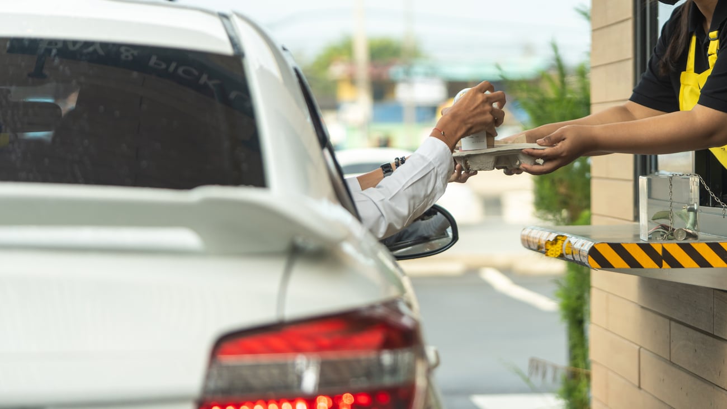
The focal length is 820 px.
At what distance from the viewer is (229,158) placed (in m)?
1.58

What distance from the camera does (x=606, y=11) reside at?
4676mm

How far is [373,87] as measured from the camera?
5809cm

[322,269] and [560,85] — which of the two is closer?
[322,269]

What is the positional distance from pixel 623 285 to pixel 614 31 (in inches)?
55.5

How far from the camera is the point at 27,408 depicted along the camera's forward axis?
3.16ft

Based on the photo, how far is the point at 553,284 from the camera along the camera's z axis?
12734 millimetres

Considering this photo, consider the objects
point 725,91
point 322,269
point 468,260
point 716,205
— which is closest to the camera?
point 322,269

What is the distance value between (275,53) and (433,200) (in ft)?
2.18

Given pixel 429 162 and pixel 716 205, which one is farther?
pixel 716 205

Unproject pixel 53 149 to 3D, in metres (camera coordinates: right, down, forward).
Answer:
(-0.61, -0.11, 1.61)

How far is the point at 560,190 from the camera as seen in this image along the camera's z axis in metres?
6.42

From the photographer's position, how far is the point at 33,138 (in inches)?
64.8

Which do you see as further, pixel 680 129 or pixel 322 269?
pixel 680 129

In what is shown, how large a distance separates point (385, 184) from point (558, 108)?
14.6 feet

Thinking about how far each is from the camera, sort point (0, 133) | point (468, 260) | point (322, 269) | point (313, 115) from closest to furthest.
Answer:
point (322, 269)
point (0, 133)
point (313, 115)
point (468, 260)

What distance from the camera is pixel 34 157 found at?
5.27 ft

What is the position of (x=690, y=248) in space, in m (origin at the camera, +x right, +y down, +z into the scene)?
(0.99, 0.13, 2.48)

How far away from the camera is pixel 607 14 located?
466 cm

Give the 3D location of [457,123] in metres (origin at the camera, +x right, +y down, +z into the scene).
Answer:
(0.29, -0.25, 2.50)

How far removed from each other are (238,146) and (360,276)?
0.57m

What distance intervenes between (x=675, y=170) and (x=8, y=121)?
2994 millimetres

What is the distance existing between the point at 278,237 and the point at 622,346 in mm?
3623
